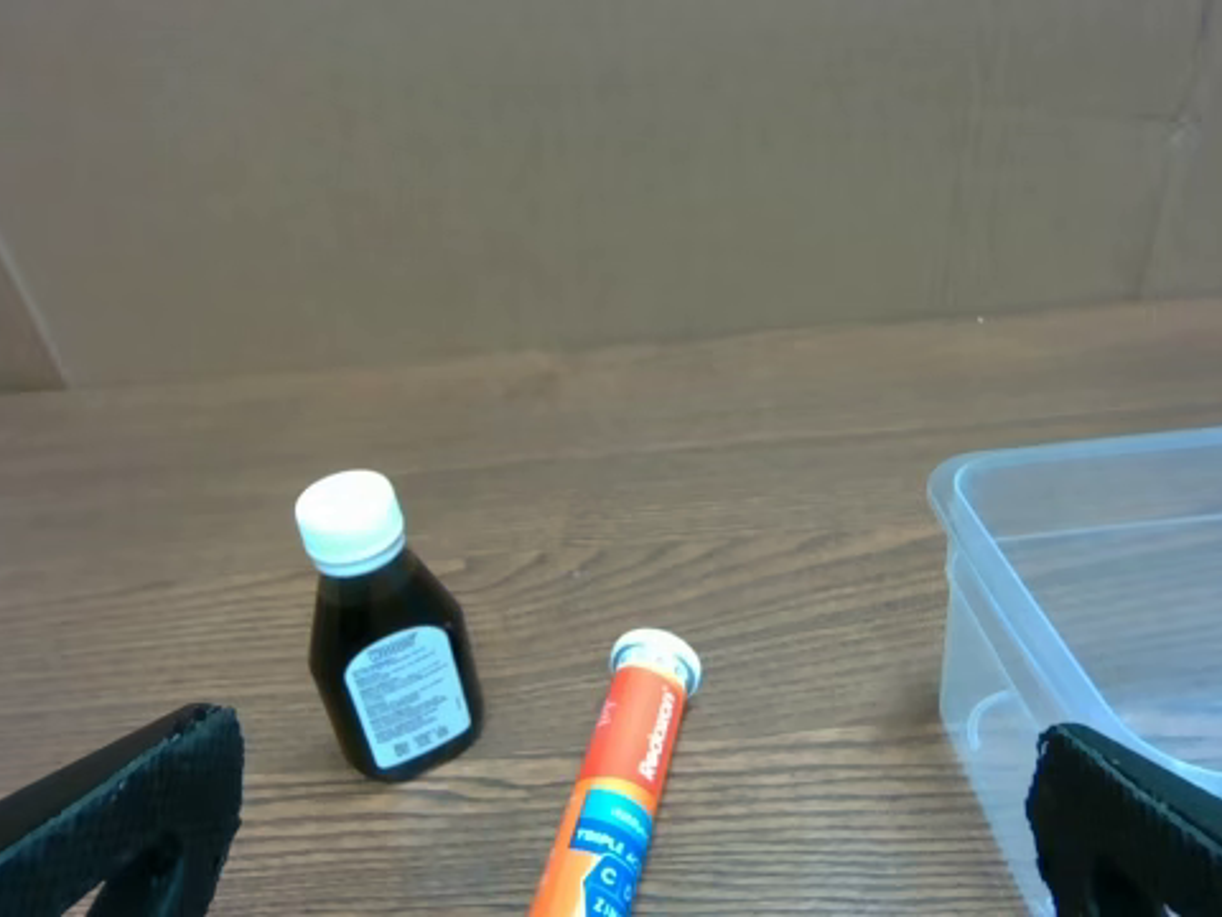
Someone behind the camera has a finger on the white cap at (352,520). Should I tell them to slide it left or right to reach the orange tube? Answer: right
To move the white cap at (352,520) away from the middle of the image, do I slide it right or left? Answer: left
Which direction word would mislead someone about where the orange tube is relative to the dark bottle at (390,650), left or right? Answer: left
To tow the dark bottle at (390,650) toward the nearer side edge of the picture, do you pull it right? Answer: no
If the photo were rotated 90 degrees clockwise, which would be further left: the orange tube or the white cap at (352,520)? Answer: the orange tube
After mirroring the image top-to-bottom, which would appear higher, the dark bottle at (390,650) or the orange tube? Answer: the orange tube
